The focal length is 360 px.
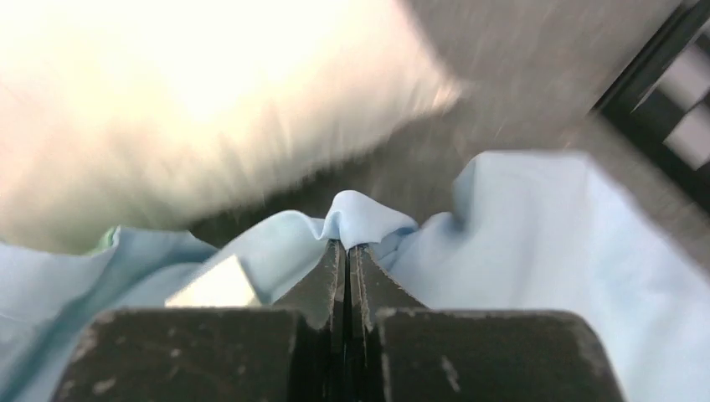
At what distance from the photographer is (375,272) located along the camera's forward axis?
101 mm

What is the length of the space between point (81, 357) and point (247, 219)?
0.268 meters

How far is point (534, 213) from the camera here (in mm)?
263

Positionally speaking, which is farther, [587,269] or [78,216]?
[587,269]

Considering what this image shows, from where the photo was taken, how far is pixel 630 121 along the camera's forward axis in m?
0.303

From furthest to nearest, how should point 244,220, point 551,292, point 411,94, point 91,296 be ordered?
point 244,220
point 551,292
point 411,94
point 91,296

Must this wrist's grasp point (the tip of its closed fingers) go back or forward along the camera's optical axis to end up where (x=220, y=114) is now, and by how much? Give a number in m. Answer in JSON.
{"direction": "forward", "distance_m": 0.022}

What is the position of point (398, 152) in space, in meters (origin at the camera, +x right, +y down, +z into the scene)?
(0.039, -0.043, 0.309)

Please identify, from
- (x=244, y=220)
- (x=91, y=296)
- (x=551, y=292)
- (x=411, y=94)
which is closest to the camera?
(x=91, y=296)

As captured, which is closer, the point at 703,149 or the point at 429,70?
the point at 429,70

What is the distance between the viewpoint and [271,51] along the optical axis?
167 millimetres

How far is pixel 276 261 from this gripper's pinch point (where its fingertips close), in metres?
0.037

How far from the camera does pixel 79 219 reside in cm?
16.7

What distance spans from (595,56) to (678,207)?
15.7 cm

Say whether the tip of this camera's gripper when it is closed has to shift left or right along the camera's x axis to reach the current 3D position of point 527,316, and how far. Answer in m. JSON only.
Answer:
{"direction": "right", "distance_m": 0.018}

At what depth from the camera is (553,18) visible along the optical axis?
0.337 m

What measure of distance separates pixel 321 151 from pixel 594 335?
187 millimetres

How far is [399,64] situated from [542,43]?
20.9cm

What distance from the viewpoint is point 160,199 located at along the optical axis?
0.183m

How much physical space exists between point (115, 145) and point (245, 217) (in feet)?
0.449

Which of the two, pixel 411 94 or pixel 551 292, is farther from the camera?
pixel 551 292

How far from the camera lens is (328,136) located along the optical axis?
0.661 ft

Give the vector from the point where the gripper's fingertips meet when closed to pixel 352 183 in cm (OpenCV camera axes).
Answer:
(0.1, -3.2, 15.2)

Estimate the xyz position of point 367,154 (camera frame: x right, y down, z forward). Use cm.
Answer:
(1.2, -4.0, 30.6)

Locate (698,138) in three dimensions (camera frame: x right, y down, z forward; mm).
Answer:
(284, -52, 295)

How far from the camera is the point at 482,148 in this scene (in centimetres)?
31.6
